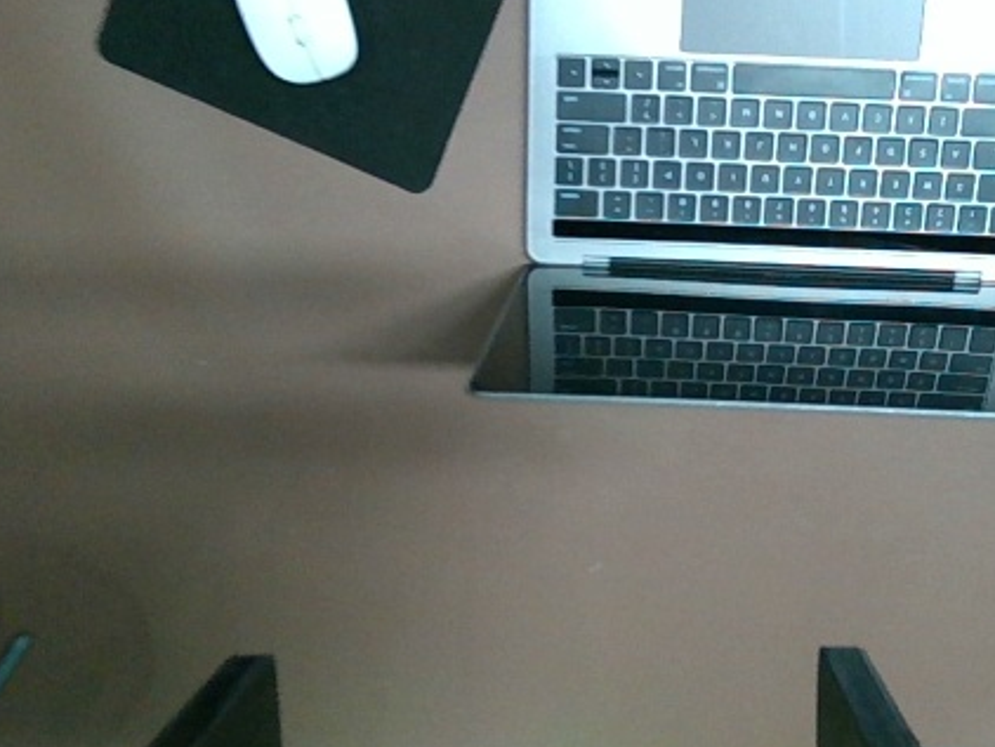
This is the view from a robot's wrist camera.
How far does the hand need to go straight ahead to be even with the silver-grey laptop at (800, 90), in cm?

Roughly 36.8 centimetres.

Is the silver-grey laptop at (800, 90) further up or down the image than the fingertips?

In the image, the silver-grey laptop at (800, 90) appears further up.

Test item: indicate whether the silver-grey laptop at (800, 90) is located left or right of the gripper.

For the silver-grey laptop at (800, 90), it's right.

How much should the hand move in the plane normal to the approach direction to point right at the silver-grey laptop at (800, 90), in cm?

It's 11.7 centimetres right and 16.4 centimetres up in the gripper's frame.

